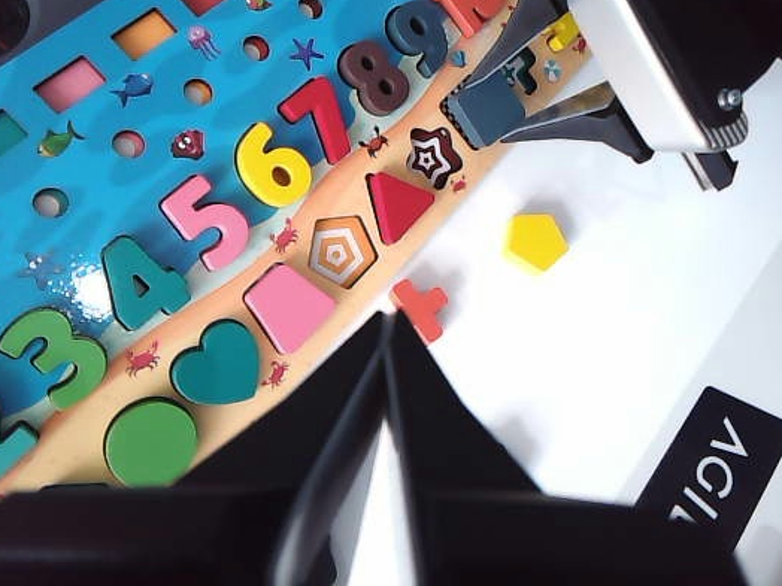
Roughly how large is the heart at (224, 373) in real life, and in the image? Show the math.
Real size: about 3.1 cm
Edges: (197, 345), (248, 398)
Size in the image = sqrt((248 - 197)^2 + (398 - 345)^2) = 74 px
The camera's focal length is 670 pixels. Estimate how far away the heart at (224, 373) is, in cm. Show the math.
Distance from the camera = focal length * real size / size in the image = 670 * 3.1 / 74 = 28.1 cm
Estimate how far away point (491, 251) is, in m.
0.36
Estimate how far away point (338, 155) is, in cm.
32.7
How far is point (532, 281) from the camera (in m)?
0.36
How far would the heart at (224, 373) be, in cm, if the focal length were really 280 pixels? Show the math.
Distance from the camera = focal length * real size / size in the image = 280 * 3.1 / 74 = 11.7 cm
